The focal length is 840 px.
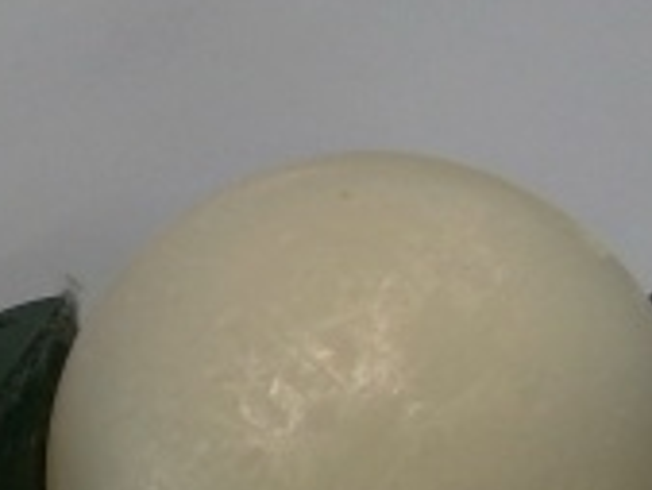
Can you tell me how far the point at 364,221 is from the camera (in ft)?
0.26

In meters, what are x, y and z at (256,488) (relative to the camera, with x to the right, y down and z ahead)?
(-0.006, 0.020, 0.068)

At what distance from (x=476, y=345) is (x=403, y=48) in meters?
0.13

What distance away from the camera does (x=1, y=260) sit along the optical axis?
15.8cm

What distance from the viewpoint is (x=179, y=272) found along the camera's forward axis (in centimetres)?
8.0

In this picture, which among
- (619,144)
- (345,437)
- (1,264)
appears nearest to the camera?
(345,437)

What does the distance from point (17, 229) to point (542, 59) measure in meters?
0.12

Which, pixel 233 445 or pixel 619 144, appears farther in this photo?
pixel 619 144

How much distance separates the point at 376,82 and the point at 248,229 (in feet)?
0.36

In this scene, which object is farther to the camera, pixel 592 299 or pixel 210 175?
pixel 210 175

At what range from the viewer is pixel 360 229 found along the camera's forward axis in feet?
0.26

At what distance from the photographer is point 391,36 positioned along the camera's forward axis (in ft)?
0.62

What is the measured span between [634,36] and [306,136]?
0.258 ft

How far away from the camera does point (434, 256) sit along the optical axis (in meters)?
0.08

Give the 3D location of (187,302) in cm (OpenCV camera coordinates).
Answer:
(-1.3, 0.5, 7.7)

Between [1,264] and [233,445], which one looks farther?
[1,264]

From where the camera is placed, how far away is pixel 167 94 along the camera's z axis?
0.18 m

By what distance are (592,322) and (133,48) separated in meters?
0.14

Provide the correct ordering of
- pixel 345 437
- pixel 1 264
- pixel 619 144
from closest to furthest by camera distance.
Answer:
pixel 345 437
pixel 1 264
pixel 619 144

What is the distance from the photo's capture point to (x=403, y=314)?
0.07 m

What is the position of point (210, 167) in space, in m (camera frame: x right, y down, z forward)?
(-0.024, -0.016, 0.171)

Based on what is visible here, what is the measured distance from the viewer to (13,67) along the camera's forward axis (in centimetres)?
18.0
